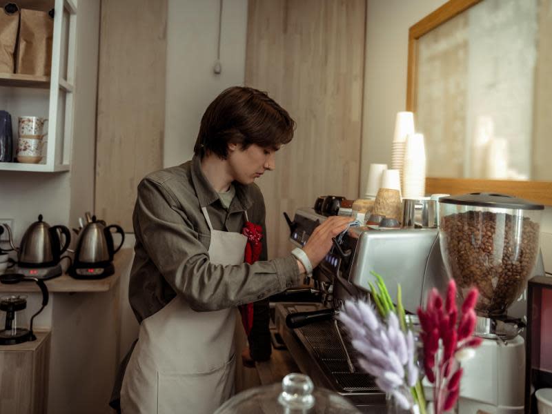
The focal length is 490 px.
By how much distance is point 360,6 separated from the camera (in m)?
2.83

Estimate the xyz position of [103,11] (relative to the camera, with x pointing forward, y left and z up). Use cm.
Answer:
(263, 94, 106)

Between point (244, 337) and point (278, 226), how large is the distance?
0.66 meters

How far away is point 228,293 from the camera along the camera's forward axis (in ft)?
4.05

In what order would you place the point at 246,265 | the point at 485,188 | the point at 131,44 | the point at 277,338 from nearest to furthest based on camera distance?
the point at 246,265 < the point at 485,188 < the point at 277,338 < the point at 131,44

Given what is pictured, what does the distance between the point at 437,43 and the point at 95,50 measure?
1741 mm

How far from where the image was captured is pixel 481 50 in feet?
5.34

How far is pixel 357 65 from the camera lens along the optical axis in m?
2.84

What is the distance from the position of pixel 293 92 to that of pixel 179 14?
0.77 meters

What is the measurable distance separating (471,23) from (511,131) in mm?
474

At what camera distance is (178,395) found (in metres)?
1.40

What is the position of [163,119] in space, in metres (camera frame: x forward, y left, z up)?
(2.72, 0.63, 0.49)

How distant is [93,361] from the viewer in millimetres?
2504

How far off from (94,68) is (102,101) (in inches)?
6.9

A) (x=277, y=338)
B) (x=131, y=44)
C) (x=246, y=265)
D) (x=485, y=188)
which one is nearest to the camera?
(x=246, y=265)

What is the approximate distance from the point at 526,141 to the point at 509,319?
0.68 meters

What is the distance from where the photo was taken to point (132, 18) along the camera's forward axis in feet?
8.74

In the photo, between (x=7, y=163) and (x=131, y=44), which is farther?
(x=131, y=44)

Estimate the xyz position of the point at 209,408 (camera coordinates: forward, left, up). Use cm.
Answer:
(144, 20, -60)

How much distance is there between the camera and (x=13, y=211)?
209cm

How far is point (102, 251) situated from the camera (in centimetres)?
211

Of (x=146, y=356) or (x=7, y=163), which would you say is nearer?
(x=146, y=356)

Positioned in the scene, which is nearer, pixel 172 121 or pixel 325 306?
pixel 325 306
